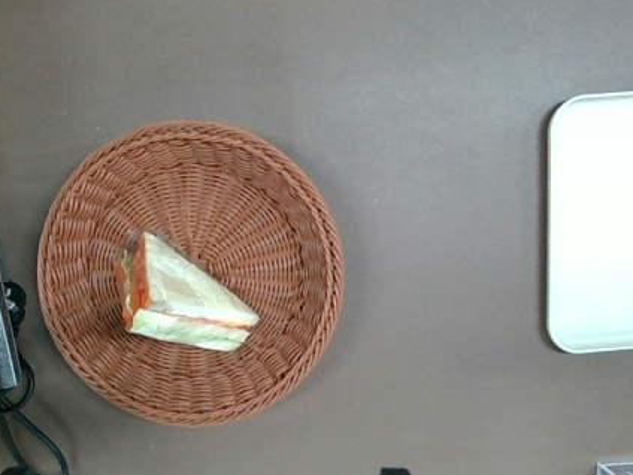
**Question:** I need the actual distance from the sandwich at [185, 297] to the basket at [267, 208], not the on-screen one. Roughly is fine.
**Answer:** My estimate is 14 cm.

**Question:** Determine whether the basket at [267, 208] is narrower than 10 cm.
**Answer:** Nope

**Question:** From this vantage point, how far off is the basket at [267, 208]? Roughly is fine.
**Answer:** It's roughly 58 cm from the lens.

